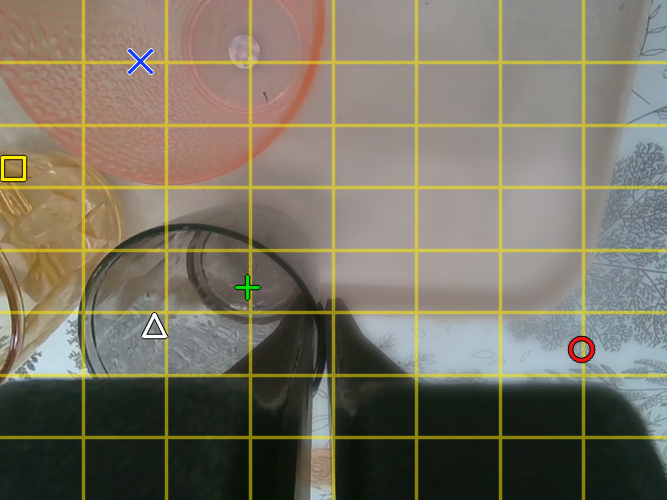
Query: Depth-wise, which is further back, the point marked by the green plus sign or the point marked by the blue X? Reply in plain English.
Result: The point marked by the green plus sign is the more distant one.
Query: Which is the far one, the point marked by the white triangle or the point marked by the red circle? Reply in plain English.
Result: The point marked by the red circle is the farther one.
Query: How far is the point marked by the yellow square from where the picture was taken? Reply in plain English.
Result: That's 15.1 centimeters.
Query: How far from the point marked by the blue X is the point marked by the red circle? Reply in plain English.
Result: About 23.8 centimeters, straight-line.
